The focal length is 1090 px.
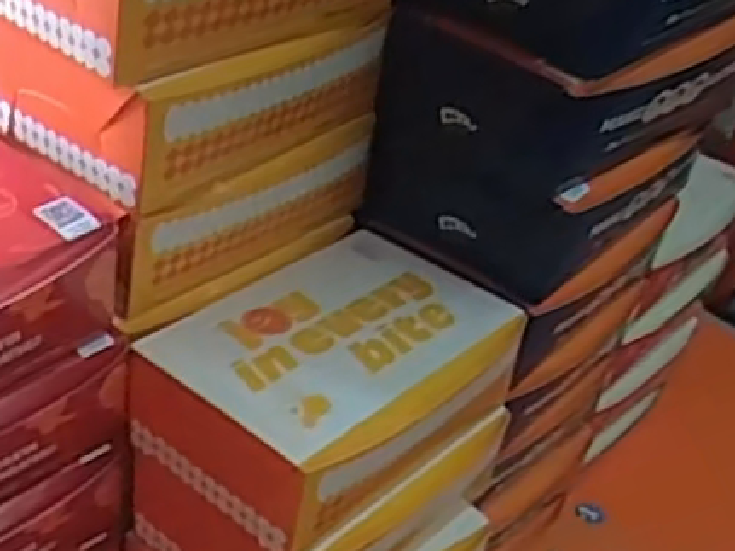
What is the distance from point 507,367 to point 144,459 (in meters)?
0.193

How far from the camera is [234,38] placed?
46.9 centimetres

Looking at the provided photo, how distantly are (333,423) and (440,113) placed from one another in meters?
0.176

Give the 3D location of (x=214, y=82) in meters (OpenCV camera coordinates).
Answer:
(-0.067, -0.084, 0.470)

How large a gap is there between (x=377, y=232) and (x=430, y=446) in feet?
0.430

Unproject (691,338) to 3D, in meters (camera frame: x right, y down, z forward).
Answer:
(0.269, 0.053, 0.943)

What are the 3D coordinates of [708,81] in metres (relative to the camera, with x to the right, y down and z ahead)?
(0.171, -0.099, 0.571)

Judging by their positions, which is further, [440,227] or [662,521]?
[662,521]

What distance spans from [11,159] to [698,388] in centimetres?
65.6

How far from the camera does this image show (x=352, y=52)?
0.551 metres

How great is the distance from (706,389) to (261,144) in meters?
0.569

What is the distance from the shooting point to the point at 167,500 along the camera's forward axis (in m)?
0.533

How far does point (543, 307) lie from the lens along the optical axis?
1.913ft

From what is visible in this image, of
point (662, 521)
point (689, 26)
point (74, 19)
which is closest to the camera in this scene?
point (74, 19)

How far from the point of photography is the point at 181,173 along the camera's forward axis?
18.90 inches

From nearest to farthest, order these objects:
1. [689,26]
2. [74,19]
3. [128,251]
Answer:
[74,19] → [128,251] → [689,26]

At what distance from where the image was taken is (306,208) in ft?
1.934

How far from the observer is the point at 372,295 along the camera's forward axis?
559 mm

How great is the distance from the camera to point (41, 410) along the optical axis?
46.5cm

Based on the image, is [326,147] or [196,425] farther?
[326,147]

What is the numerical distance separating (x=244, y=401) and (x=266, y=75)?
150 mm

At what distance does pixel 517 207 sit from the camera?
1.820 ft

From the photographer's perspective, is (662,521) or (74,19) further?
(662,521)
